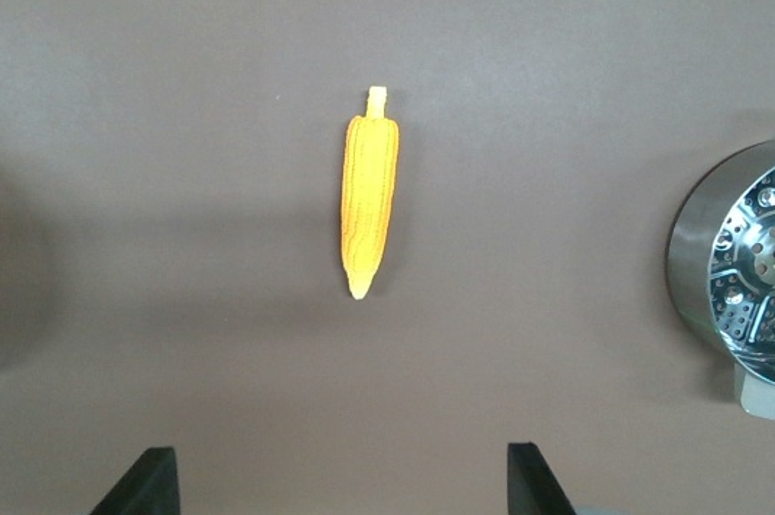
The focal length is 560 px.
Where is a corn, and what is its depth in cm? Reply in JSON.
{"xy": [373, 136], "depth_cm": 52.5}
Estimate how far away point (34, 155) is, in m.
0.58
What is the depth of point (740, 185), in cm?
49.5
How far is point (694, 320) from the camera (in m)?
0.55
